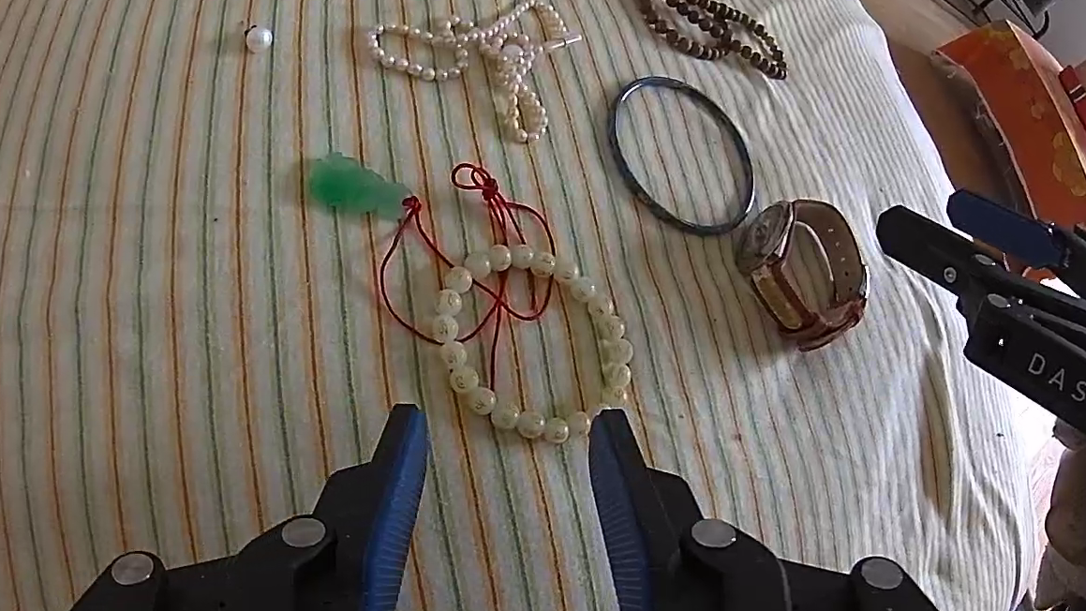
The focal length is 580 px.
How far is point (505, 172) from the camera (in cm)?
18.4
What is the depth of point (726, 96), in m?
0.24
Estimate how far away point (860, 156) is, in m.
0.27
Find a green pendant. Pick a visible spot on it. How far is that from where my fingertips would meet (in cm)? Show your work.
Where the fingertips would meet: at (502, 427), depth ~ 13.1 cm
Green pendant: at (350, 188), depth ~ 16.1 cm
Forward = object depth - fingertip depth = 16.1 - 13.1 = 3.0 cm
Right of the fingertips ~ -4.4 cm
Down from the fingertips ~ -6.0 cm
Distance = sqrt(forward**2 + right**2 + down**2) = sqrt(3.0**2 + (-4.4)**2 + (-6.0)**2) = 8.0 cm
